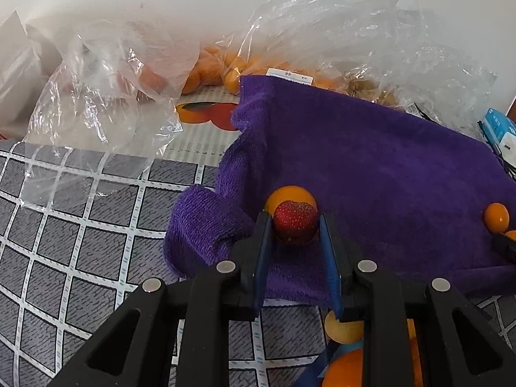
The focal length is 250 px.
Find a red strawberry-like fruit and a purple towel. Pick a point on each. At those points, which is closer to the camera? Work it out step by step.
Red strawberry-like fruit: pixel (295, 221), depth: about 11.2 cm
Purple towel: pixel (409, 187), depth: about 22.5 cm
Compare the depths: 11.2 < 22.5
Closer: red strawberry-like fruit
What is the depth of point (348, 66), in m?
0.326
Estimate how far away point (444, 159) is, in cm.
28.1
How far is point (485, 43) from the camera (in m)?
0.358
